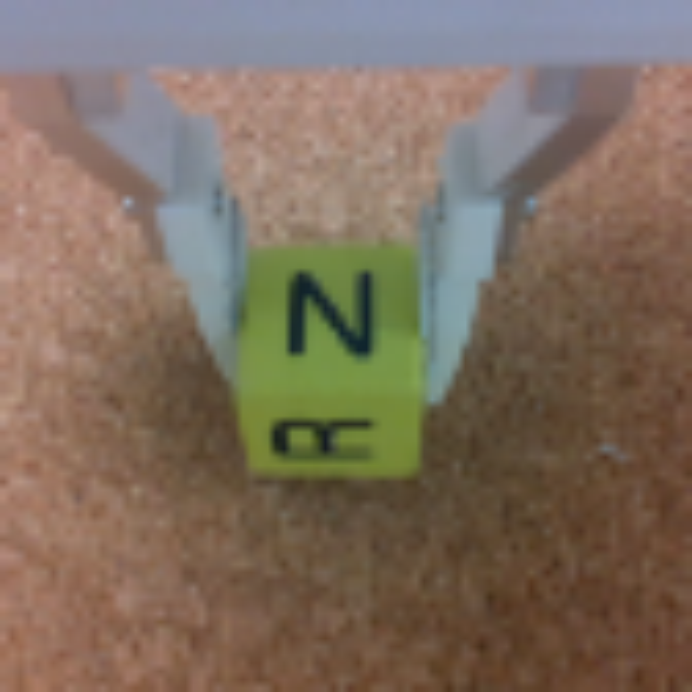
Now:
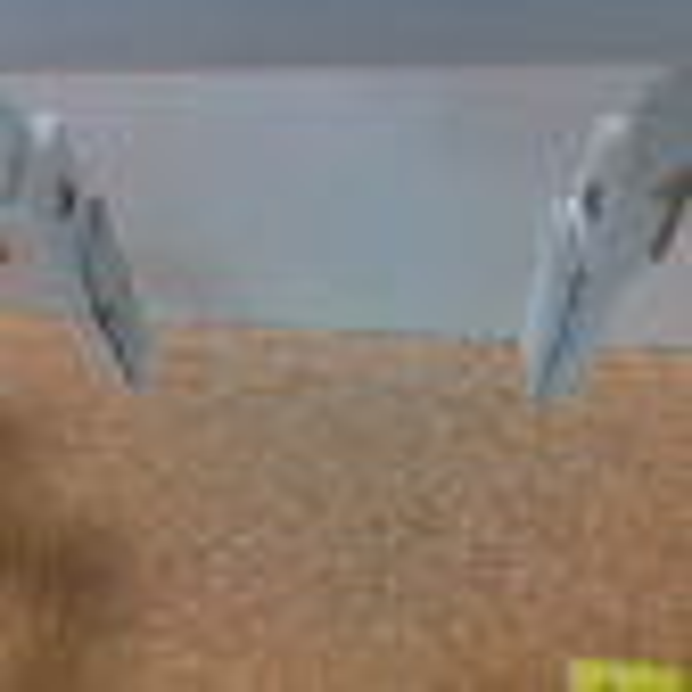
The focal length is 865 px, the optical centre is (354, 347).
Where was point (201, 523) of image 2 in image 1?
out of view
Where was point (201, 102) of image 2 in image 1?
out of view
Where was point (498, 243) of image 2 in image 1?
out of view
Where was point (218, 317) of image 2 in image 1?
out of view
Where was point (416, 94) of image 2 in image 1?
out of view
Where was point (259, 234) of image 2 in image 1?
out of view
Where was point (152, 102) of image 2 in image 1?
out of view
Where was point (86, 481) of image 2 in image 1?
out of view
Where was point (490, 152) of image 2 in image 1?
out of view
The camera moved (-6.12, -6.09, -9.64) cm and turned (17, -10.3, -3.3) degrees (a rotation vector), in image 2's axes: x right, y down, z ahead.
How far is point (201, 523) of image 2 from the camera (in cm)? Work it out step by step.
In image 1: out of view, so can't triangulate
Estimated depth ~ 37.6 cm
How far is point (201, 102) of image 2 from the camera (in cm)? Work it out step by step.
In image 1: out of view, so can't triangulate
Estimated depth ~ 42.2 cm
